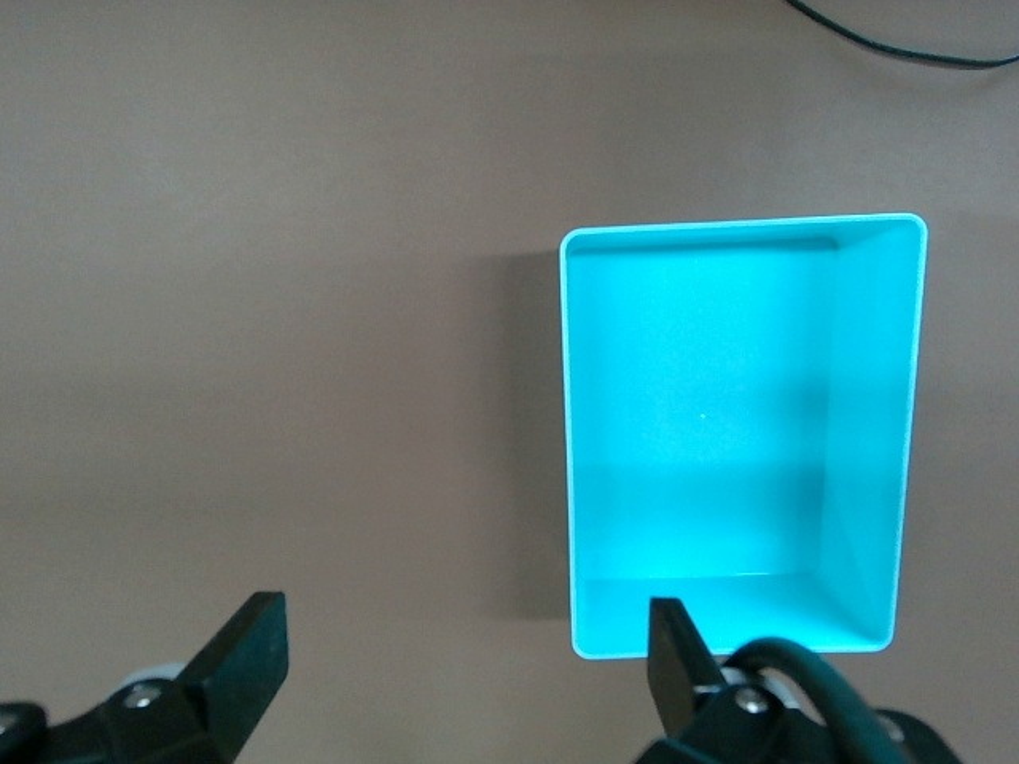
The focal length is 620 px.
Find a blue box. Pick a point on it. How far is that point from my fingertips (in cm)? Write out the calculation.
Where the fingertips would meet: at (472, 608), depth ≈ 16.4 cm
Blue box: at (868, 462), depth ≈ 47.3 cm
Forward = object depth - fingertip depth = 47.3 - 16.4 = 30.9 cm
Right of the fingertips ≈ 28.6 cm
Down from the fingertips ≈ 0.0 cm
Distance = √(forward² + right² + down²) = √(30.9² + 28.6² + 0.0²) = 42.1 cm
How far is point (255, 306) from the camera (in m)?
0.522
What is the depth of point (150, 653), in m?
0.589
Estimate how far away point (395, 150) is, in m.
0.495
